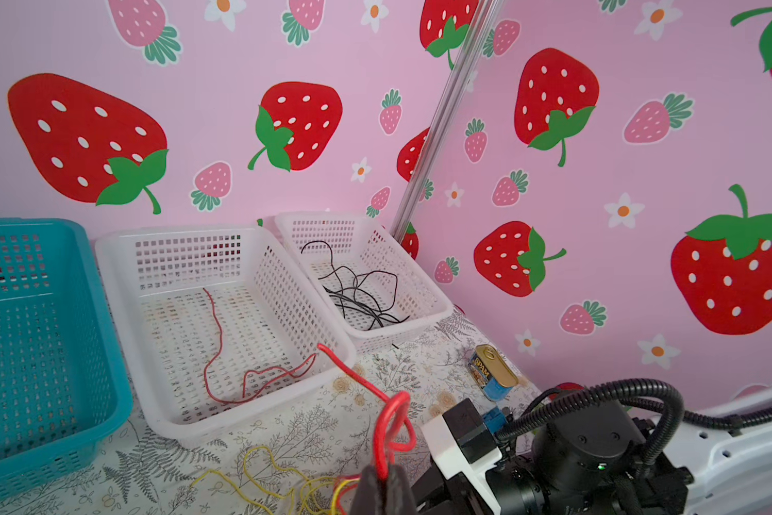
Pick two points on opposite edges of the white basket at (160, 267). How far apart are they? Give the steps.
True size ≈ 27.3 cm
Edges: (124, 353), (301, 271)
Size in pixels = √((301 − 124)² + (353 − 271)²) = 195 px
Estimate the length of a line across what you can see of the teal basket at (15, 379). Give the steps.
True size ≈ 33.1 cm
Edges: (18, 219), (18, 494)
Size in pixels = 494 − 219 = 275 px
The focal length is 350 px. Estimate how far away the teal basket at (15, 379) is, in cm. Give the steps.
Depth = focal length × true size / size in pixels = 350 × 33.1 / 275 = 42.1 cm
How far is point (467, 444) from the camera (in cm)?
25.1
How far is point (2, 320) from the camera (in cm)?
46.8
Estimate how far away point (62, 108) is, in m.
0.467
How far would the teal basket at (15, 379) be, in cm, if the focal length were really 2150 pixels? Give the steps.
Depth = focal length × true size / size in pixels = 2150 × 33.1 / 275 = 258.8 cm
